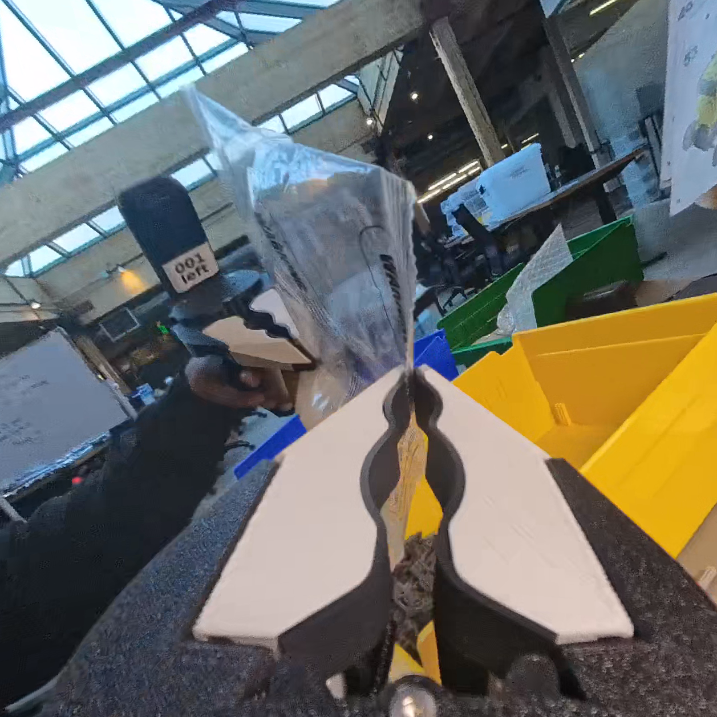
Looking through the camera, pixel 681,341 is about 11.6 inches away.
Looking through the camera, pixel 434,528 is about 14.7 inches away.
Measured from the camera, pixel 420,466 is 7.4 inches away.
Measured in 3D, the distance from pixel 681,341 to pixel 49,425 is 127.5 inches.
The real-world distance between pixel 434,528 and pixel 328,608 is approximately 13.3 inches.
